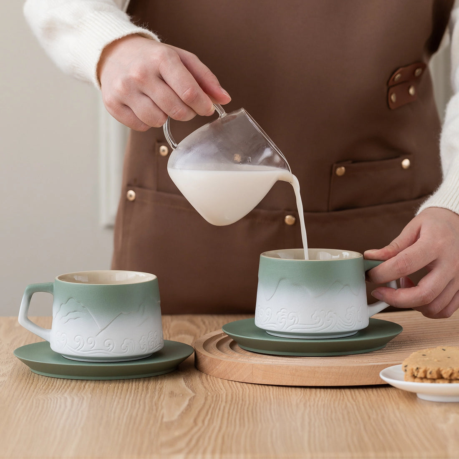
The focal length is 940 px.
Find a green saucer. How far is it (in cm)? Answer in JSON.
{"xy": [311, 346], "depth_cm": 78.0}
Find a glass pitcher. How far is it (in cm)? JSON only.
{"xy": [225, 166], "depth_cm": 79.2}
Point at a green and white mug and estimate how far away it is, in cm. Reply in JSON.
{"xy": [100, 316], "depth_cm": 75.0}
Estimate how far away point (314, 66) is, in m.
1.075
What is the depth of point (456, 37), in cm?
106.9
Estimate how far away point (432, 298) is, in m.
0.856
